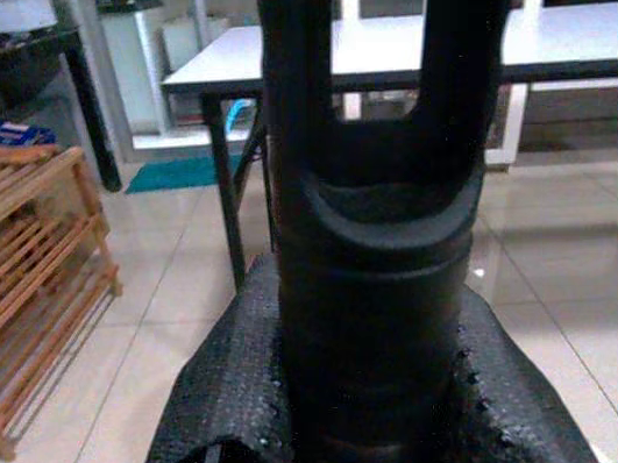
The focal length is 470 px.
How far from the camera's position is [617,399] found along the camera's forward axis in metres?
0.963

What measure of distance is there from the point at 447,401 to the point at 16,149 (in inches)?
50.82

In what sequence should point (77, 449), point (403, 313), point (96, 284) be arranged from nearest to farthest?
point (403, 313) < point (77, 449) < point (96, 284)

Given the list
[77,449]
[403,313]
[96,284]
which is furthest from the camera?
[96,284]

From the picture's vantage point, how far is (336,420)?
62 mm

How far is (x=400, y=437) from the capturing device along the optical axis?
6.3 cm

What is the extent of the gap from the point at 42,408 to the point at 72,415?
8.1 cm

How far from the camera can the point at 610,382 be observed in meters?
1.000

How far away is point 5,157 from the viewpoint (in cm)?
110.7

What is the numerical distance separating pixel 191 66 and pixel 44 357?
749 mm

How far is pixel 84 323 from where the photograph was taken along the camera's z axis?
1266 mm

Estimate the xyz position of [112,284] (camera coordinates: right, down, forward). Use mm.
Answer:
(-553, 149, 1337)

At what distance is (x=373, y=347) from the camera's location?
0.056m

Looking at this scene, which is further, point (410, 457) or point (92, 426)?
point (92, 426)

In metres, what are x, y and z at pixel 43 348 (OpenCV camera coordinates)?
(-0.604, 0.266, 1.083)

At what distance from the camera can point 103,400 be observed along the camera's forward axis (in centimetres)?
104.6

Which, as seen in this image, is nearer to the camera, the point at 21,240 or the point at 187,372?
the point at 187,372

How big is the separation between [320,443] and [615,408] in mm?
1125

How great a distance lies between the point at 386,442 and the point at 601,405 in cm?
111.7

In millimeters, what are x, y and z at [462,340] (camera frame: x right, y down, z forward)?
(22, 15, 67)

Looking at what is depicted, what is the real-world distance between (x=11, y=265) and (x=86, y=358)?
10.97 inches

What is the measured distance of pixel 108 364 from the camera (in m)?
1.135

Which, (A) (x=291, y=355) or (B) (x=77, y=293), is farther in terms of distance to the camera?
(B) (x=77, y=293)
